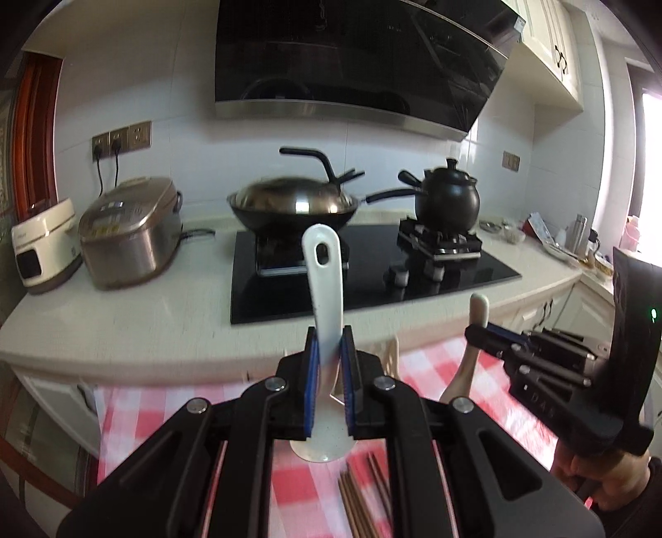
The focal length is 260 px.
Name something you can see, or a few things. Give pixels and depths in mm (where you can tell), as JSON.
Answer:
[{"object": "black pot", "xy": [449, 199], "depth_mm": 644}, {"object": "lidded wok", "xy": [294, 207], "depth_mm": 470}, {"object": "white rice paddle", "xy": [325, 273], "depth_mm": 107}, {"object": "white appliance", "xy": [44, 246]}, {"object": "rice cooker", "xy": [130, 230], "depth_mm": 403}]

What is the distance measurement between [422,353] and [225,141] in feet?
2.714

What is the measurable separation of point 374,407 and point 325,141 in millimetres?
879

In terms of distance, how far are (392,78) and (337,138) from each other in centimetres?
29.6

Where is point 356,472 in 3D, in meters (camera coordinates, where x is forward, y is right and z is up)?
(0.277, 0.038, -0.282)

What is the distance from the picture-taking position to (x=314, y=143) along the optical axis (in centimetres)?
79.3

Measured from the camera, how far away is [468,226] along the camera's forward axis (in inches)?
26.89

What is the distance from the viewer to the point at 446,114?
716 millimetres

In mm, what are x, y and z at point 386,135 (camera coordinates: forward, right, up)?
(842, 212, 513)

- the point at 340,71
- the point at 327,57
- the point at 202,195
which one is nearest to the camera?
the point at 327,57

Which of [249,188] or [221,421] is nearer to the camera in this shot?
[221,421]

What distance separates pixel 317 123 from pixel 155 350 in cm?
80.0

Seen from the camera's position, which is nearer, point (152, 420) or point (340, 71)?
point (152, 420)

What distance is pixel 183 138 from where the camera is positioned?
0.648 metres

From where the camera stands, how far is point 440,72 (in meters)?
0.567

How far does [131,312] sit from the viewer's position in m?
0.398

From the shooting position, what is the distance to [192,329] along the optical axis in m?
0.385

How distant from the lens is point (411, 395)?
0.073m
